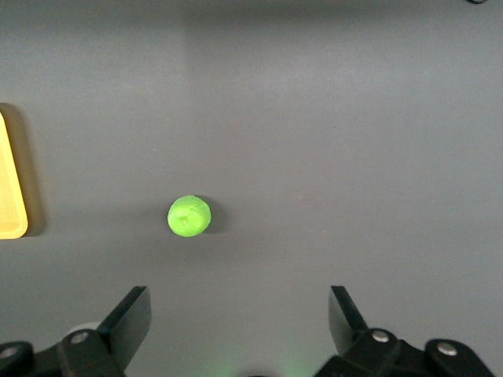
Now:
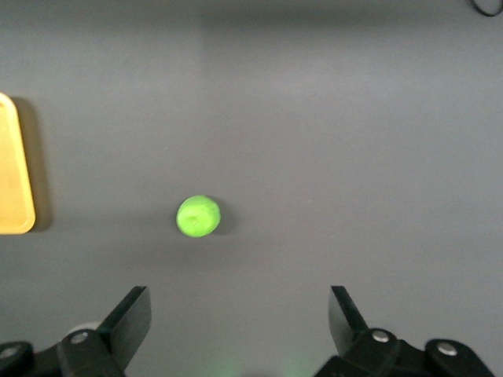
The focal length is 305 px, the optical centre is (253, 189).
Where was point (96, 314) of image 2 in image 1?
[94, 314]
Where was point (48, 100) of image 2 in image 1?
[34, 105]
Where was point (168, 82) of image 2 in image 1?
[153, 83]
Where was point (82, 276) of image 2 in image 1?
[78, 278]
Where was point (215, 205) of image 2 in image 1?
[205, 204]
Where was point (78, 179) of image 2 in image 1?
[68, 183]
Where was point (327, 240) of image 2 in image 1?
[319, 236]
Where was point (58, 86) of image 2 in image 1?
[44, 91]
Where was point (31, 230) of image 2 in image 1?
[24, 235]
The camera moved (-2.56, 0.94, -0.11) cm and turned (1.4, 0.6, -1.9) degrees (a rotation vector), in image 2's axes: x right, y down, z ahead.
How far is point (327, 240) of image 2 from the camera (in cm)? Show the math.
Same point in image 1: (319, 236)
Lens distortion: small
Corrected for the turn = (319, 236) rotated by (-1.4, -0.6, 1.9) degrees = (314, 246)
Shift in x = 314 - 327 = -13 px
Pixels from centre = 314 - 253 = 61 px
Depth = (focal length × move right - pixels from centre × move ahead) / shift = (305 × (-2.56) - 61 × (-0.11)) / (-13) = (-780.8 - (-6.71)) / (-13) = -774.09 / (-13) = 59.5 cm
